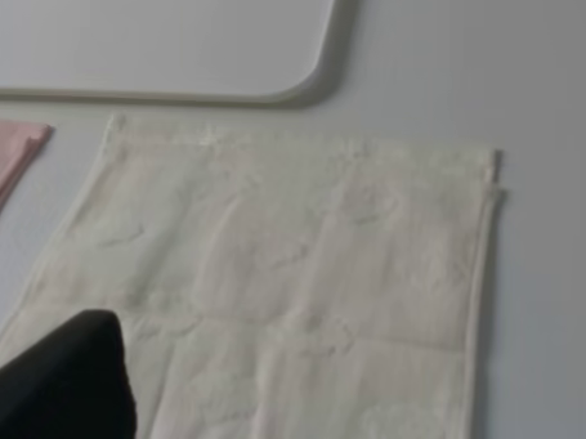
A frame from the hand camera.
Operator: If the goal is to move the gripper away from the pink towel @ <17, 142>, is the correct sideways direction left or right?
Robot: Right
Operator: vertically in the picture, does the white towel @ <291, 278> go down or up to reach the pink towel @ <17, 142>?
Robot: Up
Operator: To end up at the white towel @ <291, 278>, should the pink towel @ <17, 142> be nudged left or right?
Robot: Right
Operator: Looking at this image, if the gripper moves 870 millimeters forward, will the fingertips travel beyond the pink towel @ <17, 142>?
Robot: Yes
